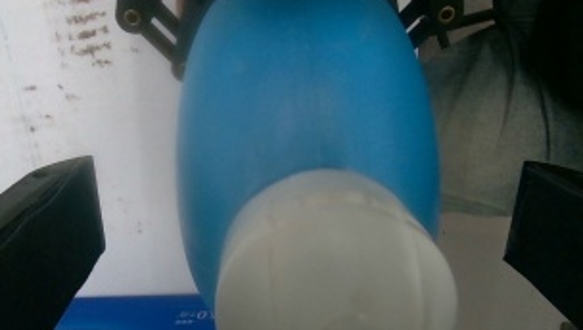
What's the spatial distance between the spot at pixel 227,98 and the spot at pixel 198,94 in centimetres? Digits only.
Answer:
0.6
Is the spot at pixel 94,100 nearer to the point the photo was taken from than the spot at pixel 198,94?
Answer:
nope
Which lies at a shorter distance from the camera: the spot at pixel 98,123 or the spot at pixel 227,98?
Answer:
spot at pixel 227,98
What's the range from the camera to the spot at pixel 240,0 in centimetres? Digits only.
Answer:
8.0
ok so the spot at pixel 443,160 and the spot at pixel 234,33, which one is further away from the camera in this shot
Answer:
spot at pixel 443,160
